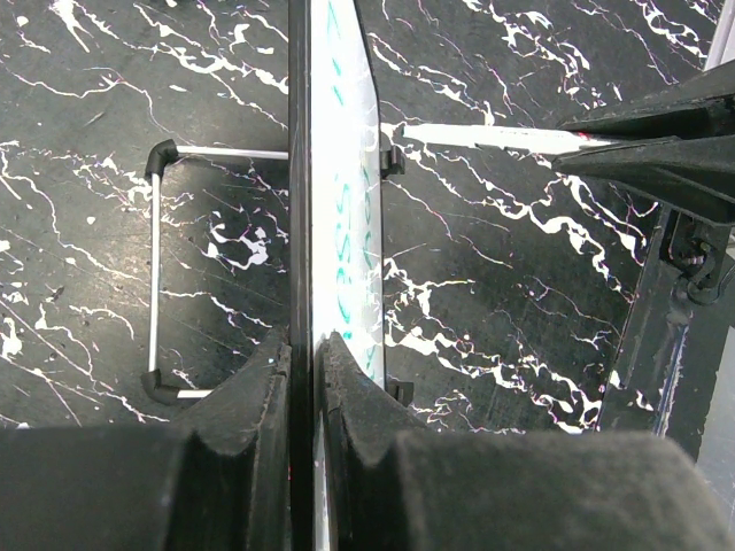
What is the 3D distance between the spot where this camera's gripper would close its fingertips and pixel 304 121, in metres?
0.063

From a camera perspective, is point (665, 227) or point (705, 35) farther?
point (705, 35)

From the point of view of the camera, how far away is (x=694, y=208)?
234 millimetres

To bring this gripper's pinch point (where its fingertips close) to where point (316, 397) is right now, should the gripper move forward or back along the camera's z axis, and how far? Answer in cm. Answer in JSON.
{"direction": "back", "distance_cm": 2.8}

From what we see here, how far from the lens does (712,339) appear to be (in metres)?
0.506

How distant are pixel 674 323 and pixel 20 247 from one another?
532 mm

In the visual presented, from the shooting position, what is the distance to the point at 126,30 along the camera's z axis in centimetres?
29.8

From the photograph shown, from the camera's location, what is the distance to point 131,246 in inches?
11.26

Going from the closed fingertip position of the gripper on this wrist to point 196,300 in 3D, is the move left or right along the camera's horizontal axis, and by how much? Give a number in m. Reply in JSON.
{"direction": "left", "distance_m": 0.087}

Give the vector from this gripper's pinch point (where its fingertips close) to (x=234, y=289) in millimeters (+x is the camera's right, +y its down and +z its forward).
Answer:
(-66, -10, 163)

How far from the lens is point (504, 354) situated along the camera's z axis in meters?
0.398

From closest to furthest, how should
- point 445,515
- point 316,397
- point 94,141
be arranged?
point 445,515 < point 316,397 < point 94,141

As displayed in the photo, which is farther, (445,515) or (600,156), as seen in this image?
(600,156)

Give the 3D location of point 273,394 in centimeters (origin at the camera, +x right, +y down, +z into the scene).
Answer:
(-1.7, 2.2, 9.0)

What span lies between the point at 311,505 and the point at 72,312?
22.3 centimetres

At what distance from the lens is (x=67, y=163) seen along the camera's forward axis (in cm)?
27.5

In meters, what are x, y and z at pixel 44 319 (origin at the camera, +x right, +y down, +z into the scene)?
(-0.183, 0.025, 0.261)

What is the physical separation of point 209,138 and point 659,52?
460 millimetres

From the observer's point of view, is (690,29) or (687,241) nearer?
(687,241)

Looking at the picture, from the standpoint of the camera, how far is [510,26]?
43.9 centimetres

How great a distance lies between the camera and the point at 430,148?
0.389 metres

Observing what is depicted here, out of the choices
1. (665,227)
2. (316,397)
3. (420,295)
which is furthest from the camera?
(665,227)

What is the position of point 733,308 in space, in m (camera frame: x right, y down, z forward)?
(0.358, 0.032, 0.524)

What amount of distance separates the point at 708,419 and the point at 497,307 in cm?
25.6

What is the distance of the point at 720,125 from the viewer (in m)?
0.217

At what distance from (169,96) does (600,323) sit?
0.386 m

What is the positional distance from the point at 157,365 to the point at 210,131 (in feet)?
0.501
